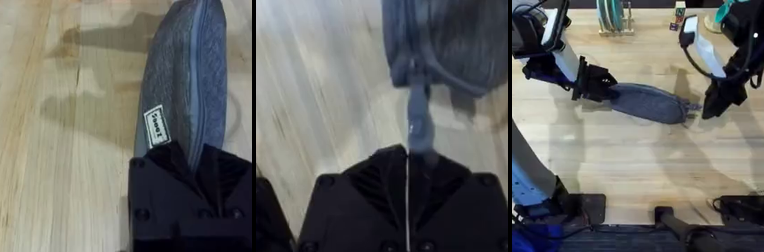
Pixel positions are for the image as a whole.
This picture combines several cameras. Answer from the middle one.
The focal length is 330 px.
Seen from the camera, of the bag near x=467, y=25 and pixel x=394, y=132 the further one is pixel x=394, y=132.
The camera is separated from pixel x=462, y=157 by 24.8 cm.
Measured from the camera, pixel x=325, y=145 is 30.8 cm away.
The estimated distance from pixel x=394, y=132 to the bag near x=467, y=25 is 11.4 cm.
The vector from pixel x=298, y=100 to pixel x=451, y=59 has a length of 16.6 cm.
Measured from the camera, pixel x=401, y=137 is 26.7 cm away.
